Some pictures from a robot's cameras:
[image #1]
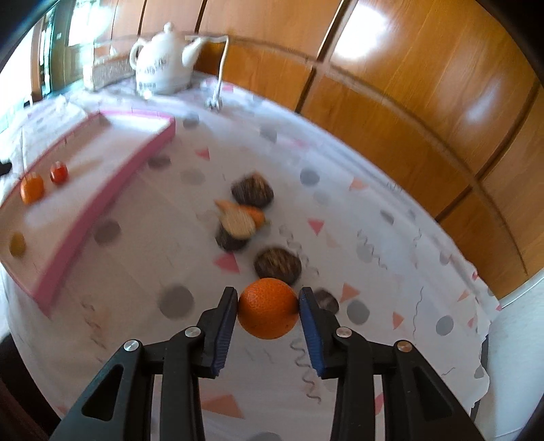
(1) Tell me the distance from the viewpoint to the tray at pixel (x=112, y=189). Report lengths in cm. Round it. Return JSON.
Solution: {"estimate_cm": 18}
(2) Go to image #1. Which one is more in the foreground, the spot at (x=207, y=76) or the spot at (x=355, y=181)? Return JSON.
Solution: {"estimate": "spot at (x=355, y=181)"}
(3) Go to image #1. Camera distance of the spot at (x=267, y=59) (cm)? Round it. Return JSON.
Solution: {"estimate_cm": 34}
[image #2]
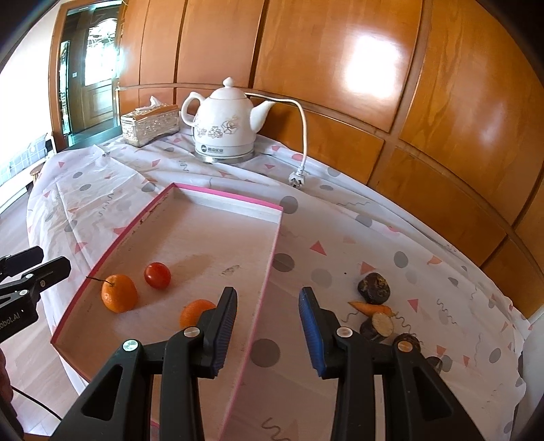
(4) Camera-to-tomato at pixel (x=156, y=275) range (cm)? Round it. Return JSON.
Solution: {"estimate_cm": 20}
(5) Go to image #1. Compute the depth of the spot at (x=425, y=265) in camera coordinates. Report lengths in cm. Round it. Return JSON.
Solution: {"estimate_cm": 27}
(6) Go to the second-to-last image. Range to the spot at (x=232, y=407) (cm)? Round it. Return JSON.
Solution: {"estimate_cm": 12}
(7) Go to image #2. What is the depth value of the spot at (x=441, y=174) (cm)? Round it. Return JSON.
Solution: {"estimate_cm": 31}
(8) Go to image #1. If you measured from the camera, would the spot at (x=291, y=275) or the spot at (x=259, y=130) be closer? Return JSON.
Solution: {"estimate": "spot at (x=291, y=275)"}
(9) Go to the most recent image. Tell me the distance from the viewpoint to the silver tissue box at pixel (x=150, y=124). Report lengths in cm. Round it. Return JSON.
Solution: {"estimate_cm": 48}
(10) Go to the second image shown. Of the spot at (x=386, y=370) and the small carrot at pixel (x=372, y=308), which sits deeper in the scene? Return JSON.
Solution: {"estimate": "small carrot at pixel (x=372, y=308)"}
